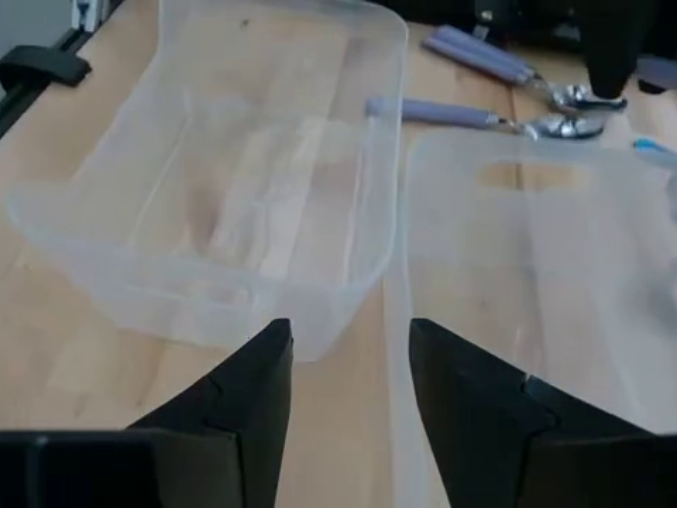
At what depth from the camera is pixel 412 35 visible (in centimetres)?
42.3

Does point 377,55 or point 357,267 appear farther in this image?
point 377,55

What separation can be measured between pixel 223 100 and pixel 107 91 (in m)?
0.083

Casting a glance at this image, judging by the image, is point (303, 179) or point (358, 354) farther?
point (303, 179)

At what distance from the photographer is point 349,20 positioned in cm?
42.5

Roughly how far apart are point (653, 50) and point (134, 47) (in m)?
0.344

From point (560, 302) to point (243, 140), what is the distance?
0.223 m

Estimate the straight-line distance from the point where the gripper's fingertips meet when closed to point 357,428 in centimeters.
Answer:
11.7

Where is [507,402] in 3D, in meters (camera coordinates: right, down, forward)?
(0.025, 0.022, 0.068)

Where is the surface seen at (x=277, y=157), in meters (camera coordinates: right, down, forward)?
(-0.041, -0.065, 0.305)

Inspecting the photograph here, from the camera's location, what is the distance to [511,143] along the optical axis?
34.9 cm

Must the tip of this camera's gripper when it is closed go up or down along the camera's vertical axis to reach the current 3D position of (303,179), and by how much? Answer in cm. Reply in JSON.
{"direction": "up", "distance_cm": 6.7}

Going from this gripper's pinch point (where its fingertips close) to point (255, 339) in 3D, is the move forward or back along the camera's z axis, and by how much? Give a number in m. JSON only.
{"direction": "back", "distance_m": 0.019}

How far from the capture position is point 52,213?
0.252 m

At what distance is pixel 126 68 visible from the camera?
338 millimetres

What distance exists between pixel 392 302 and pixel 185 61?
0.254m

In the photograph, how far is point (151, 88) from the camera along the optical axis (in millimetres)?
329

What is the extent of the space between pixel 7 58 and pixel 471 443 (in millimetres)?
389

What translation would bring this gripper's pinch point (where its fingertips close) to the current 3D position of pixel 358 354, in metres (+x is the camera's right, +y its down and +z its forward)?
(0.005, 0.031, 0.121)

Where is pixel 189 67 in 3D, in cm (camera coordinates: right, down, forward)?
(-11.6, -14.6, 35.0)

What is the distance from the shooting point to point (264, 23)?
0.403 metres

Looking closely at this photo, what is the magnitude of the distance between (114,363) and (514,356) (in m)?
0.200

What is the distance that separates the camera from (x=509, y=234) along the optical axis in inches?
11.53

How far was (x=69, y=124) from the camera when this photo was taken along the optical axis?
0.295 meters

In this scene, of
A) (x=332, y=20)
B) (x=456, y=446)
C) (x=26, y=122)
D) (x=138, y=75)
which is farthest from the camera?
(x=332, y=20)

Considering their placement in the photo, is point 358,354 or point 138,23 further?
point 138,23

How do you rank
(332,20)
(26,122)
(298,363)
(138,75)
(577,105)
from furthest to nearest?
(332,20) → (577,105) → (138,75) → (26,122) → (298,363)
